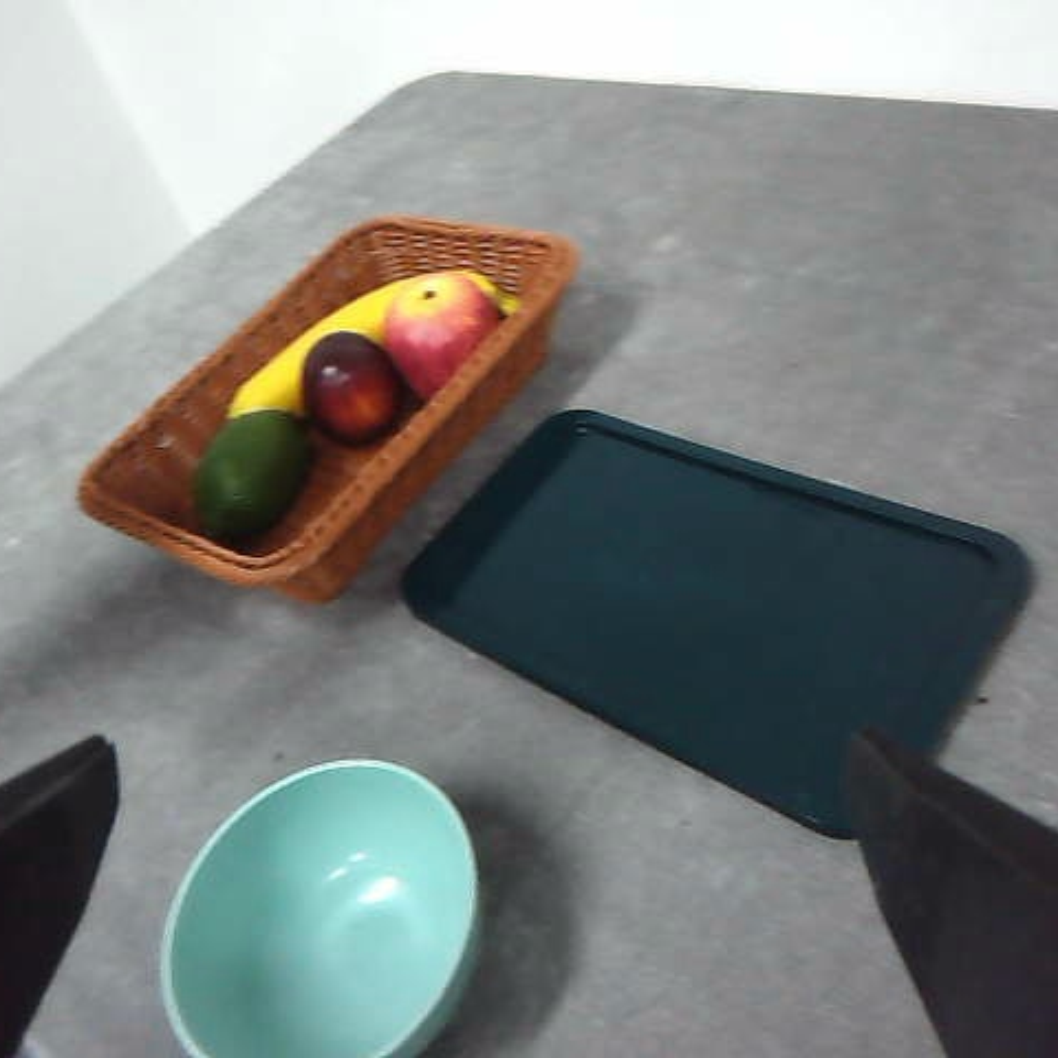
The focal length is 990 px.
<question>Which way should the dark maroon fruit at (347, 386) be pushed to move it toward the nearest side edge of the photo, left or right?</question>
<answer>left</answer>
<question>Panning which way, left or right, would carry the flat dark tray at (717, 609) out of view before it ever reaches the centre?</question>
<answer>left</answer>
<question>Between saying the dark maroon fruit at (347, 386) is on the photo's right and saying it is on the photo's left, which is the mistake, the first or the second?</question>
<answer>the first</answer>
